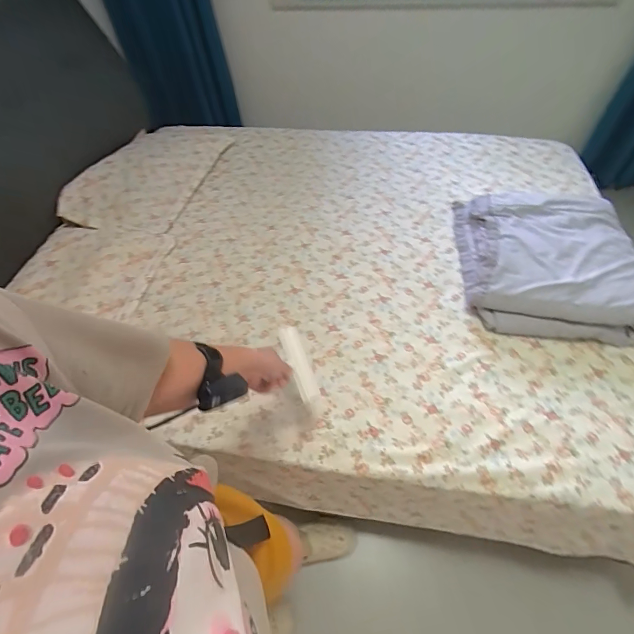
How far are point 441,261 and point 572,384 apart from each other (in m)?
0.491

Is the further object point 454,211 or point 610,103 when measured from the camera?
point 610,103

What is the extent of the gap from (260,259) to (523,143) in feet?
3.883

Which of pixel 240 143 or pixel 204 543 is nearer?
pixel 204 543

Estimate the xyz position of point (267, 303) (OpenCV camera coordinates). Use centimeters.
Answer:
(-15.5, -4.6, 114.9)

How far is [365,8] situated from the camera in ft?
5.062

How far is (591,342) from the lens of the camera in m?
0.986

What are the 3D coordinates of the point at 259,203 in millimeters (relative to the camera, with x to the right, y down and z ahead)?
(-220, -442, 1386)

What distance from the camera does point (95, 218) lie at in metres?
1.264

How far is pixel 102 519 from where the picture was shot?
7.94 inches

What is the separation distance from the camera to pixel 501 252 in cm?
102.6

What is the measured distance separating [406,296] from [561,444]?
1.719 feet

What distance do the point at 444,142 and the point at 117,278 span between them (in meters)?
1.346

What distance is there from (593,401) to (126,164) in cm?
165.6

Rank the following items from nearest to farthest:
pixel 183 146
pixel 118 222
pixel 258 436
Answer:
pixel 258 436
pixel 118 222
pixel 183 146

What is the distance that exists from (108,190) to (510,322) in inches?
54.58

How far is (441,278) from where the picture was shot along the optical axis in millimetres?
1154

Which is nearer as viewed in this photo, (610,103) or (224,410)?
(224,410)

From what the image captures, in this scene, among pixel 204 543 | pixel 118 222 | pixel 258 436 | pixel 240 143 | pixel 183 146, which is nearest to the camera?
pixel 204 543

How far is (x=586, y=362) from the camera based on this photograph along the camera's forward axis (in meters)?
0.969

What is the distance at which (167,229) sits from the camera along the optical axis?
127.9 cm

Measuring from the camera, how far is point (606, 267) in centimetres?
98.5

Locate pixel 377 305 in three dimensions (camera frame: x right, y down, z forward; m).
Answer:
(0.184, -0.040, 1.112)
